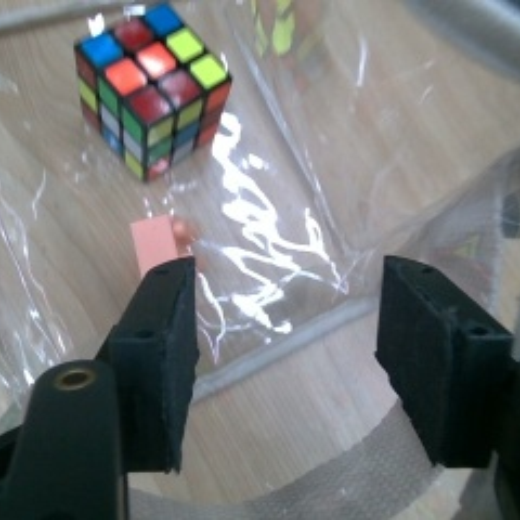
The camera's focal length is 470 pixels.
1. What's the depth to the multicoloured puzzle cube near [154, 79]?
Approx. 22.6 centimetres
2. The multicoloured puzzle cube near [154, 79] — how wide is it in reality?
Approx. 7.1 centimetres
